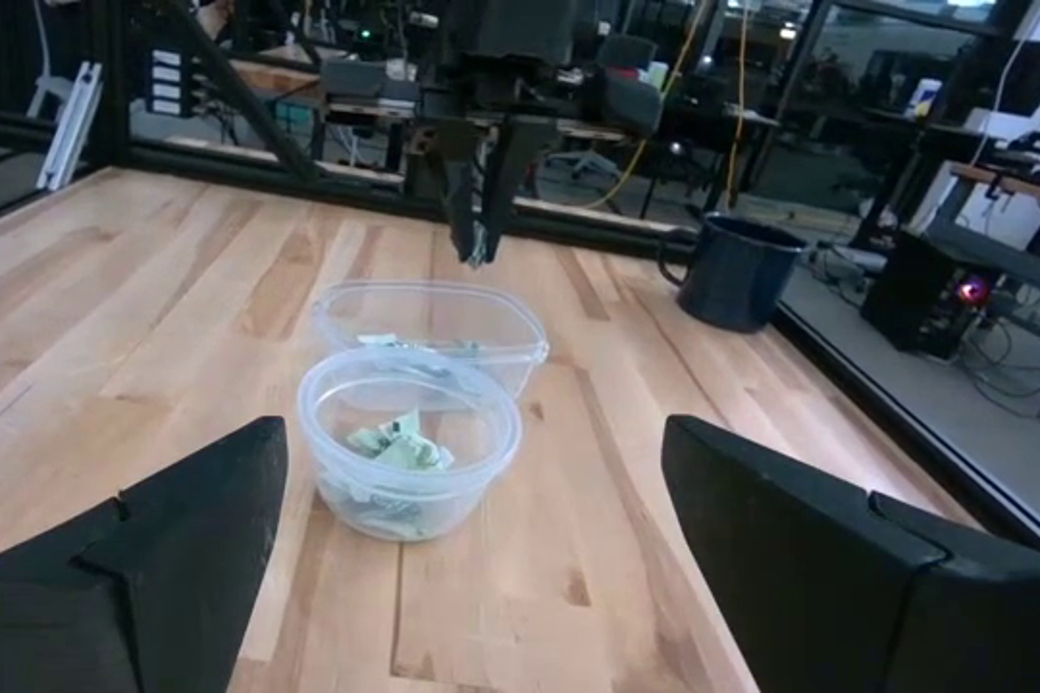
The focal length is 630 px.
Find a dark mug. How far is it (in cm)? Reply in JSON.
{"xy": [746, 256], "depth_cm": 56.7}
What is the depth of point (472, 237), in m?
0.348
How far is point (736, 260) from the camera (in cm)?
57.2
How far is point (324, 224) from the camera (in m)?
0.652
